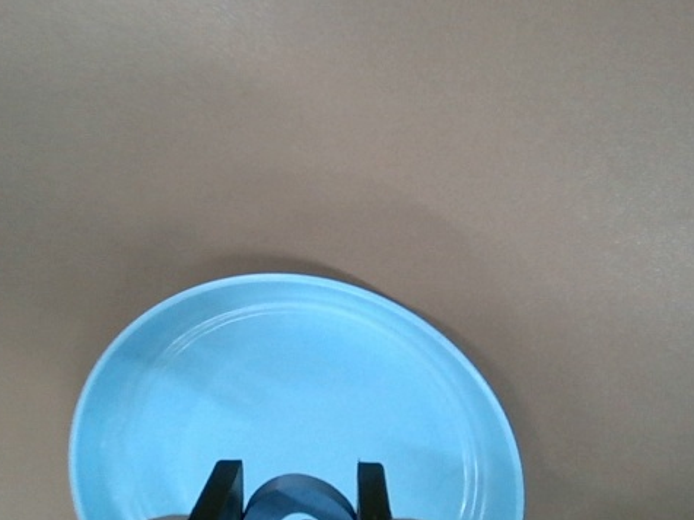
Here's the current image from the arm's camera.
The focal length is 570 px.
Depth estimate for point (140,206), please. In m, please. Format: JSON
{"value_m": 0.247}
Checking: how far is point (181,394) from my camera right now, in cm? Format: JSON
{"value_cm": 25.3}
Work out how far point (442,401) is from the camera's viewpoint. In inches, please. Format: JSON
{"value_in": 9.5}
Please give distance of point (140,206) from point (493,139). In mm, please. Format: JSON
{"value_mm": 151}
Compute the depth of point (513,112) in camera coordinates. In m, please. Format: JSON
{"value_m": 0.226}
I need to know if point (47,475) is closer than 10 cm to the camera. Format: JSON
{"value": false}
